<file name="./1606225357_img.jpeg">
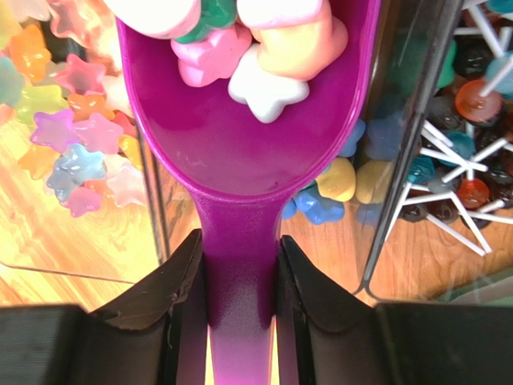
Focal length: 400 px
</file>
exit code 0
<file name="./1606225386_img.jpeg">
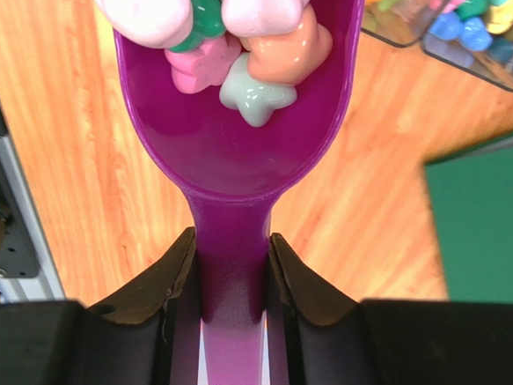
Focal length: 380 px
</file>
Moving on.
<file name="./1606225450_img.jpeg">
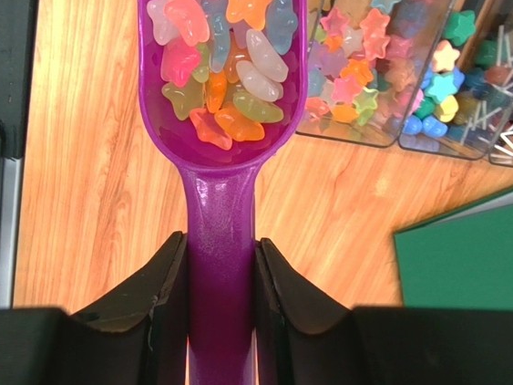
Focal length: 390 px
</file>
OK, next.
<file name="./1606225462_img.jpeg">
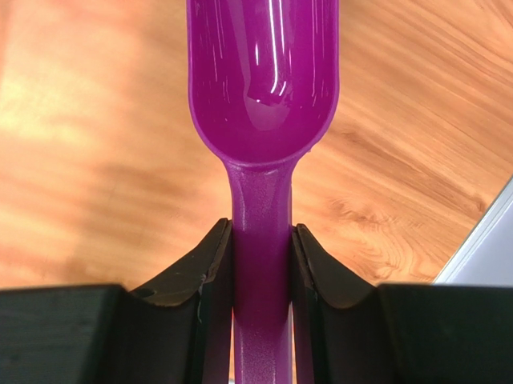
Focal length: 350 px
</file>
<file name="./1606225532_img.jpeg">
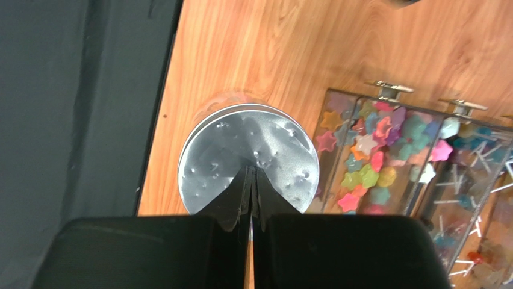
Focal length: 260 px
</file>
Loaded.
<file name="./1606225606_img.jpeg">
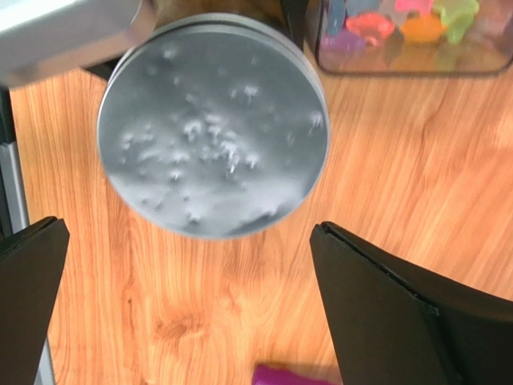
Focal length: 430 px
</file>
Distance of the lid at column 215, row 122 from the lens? 148 mm
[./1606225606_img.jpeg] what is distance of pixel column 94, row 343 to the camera 354 mm
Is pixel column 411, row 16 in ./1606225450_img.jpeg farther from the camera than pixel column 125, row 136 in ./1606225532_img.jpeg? yes
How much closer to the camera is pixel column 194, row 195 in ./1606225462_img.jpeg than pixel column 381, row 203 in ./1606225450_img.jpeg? 113 mm
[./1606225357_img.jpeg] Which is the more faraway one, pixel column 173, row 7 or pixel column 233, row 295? pixel column 233, row 295
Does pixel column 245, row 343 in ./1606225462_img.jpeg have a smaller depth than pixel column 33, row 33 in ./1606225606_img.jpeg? no
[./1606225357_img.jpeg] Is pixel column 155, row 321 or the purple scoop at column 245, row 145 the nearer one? pixel column 155, row 321
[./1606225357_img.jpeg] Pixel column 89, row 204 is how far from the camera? 199 mm
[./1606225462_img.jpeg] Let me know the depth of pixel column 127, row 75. 226 mm
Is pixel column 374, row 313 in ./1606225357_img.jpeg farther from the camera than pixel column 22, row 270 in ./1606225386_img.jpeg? no
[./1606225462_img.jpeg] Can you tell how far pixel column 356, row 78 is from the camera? 242 mm
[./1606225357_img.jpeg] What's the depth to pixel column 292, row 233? 225 mm
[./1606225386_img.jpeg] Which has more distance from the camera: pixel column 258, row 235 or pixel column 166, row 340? pixel column 258, row 235
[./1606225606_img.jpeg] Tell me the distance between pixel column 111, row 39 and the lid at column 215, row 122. 69 mm
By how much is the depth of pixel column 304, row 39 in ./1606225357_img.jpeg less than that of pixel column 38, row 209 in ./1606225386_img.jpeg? 234 mm
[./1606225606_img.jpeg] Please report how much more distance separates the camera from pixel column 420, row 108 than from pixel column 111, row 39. 179 mm
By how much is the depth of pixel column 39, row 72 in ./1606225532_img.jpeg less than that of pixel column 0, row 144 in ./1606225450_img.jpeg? 56 mm
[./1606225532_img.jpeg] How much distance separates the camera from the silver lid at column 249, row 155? 150 mm
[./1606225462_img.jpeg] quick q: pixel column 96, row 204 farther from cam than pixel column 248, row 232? yes
